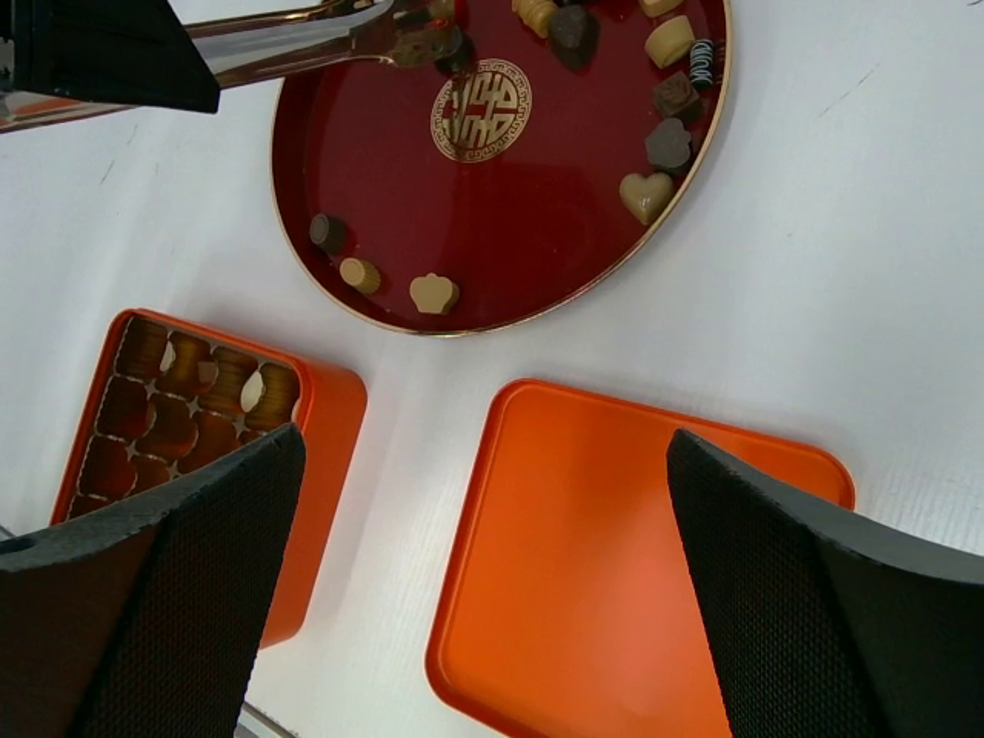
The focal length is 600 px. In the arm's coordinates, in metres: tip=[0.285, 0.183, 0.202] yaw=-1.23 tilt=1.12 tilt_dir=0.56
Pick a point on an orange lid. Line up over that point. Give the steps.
Orange lid: at (569, 634)
Spot straight below the gripper: (631, 466)
Gap right in the picture: about -0.036 m
Gap up in the picture: about -0.087 m
Picture right, in the arm's axes = (cos(yaw), sin(yaw)) = (cos(-1.23), sin(-1.23)) = (0.334, -0.942)
Picture up, in the arm's axes = (-sin(yaw), cos(yaw)) = (0.942, 0.334)
Move = gap right * picture right + gap up * picture up = -0.036 * (0.334, -0.942) + (-0.087) * (0.942, 0.334) = (-0.094, 0.005) m
Goal = tip + move = (0.285, 0.183) + (-0.094, 0.005) = (0.191, 0.188) m
Length of the move = sqrt((-0.094)^2 + 0.005^2) = 0.094 m
Lined up before the move (within 0.02 m)? 0.094 >= 0.02, so no
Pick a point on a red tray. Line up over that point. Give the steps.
Red tray: at (528, 223)
Spot straight below the gripper: (631, 466)
Gap right in the picture: about -0.055 m
Gap up in the picture: about 0.142 m
Picture right, in the arm's axes = (cos(yaw), sin(yaw)) = (cos(-1.23), sin(-1.23)) = (0.334, -0.942)
Picture up, in the arm's axes = (-sin(yaw), cos(yaw)) = (0.942, 0.334)
Move = gap right * picture right + gap up * picture up = -0.055 * (0.334, -0.942) + 0.142 * (0.942, 0.334) = (0.115, 0.099) m
Goal = tip + move = (0.285, 0.183) + (0.115, 0.099) = (0.400, 0.282) m
Length of the move = sqrt(0.115^2 + 0.099^2) = 0.152 m
Lined up before the move (within 0.02 m)? 0.152 >= 0.02, so no
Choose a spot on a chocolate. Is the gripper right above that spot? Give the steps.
Chocolate: at (674, 96)
Spot straight below the gripper: (631, 466)
Gap right in the picture: about 0.035 m
Gap up in the picture: about 0.190 m
Picture right, in the arm's axes = (cos(yaw), sin(yaw)) = (cos(-1.23), sin(-1.23)) = (0.334, -0.942)
Picture up, in the arm's axes = (-sin(yaw), cos(yaw)) = (0.942, 0.334)
Move = gap right * picture right + gap up * picture up = 0.035 * (0.334, -0.942) + 0.190 * (0.942, 0.334) = (0.191, 0.030) m
Goal = tip + move = (0.285, 0.183) + (0.191, 0.030) = (0.476, 0.213) m
Length of the move = sqrt(0.191^2 + 0.030^2) = 0.193 m
Lined up (within 0.02 m)? 0.193 >= 0.02, so no
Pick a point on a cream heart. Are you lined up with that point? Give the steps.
Cream heart: at (648, 196)
Spot straight below the gripper: (631, 466)
Gap right in the picture: about 0.017 m
Gap up in the picture: about 0.141 m
Picture right, in the arm's axes = (cos(yaw), sin(yaw)) = (cos(-1.23), sin(-1.23)) = (0.334, -0.942)
Picture up, in the arm's axes = (-sin(yaw), cos(yaw)) = (0.942, 0.334)
Move = gap right * picture right + gap up * picture up = 0.017 * (0.334, -0.942) + 0.141 * (0.942, 0.334) = (0.138, 0.031) m
Goal = tip + move = (0.285, 0.183) + (0.138, 0.031) = (0.423, 0.214) m
Length of the move = sqrt(0.138^2 + 0.031^2) = 0.141 m
Lined up (within 0.02 m)? 0.141 >= 0.02, so no
